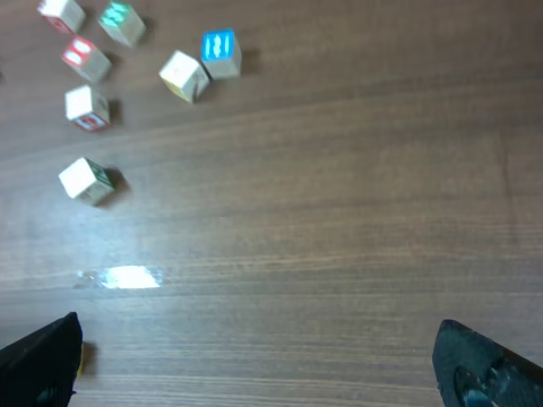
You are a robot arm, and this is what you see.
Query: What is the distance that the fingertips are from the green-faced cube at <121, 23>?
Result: The separation between the fingertips and the green-faced cube at <121, 23> measures 0.399 m.
